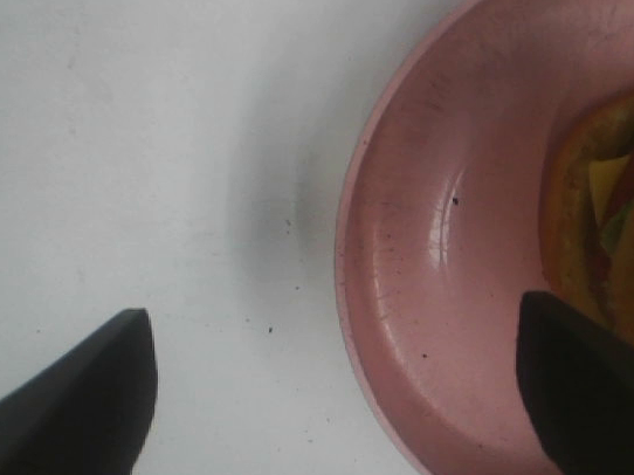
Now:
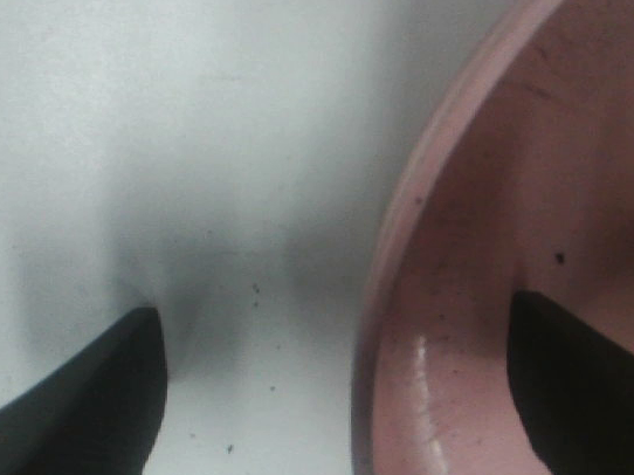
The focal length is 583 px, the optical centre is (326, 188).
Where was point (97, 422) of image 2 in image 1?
on the gripper
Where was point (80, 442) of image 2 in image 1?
on the gripper
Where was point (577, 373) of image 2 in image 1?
on the gripper
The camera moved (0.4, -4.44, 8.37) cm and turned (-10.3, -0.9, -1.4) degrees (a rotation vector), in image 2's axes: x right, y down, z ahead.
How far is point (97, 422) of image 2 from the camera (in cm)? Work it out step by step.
Same point in image 1: it moves with the camera, so can't triangulate
Estimated depth ≈ 9.9 cm
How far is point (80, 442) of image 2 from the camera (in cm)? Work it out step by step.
Same point in image 1: it moves with the camera, so can't triangulate
Estimated depth ≈ 9.4 cm
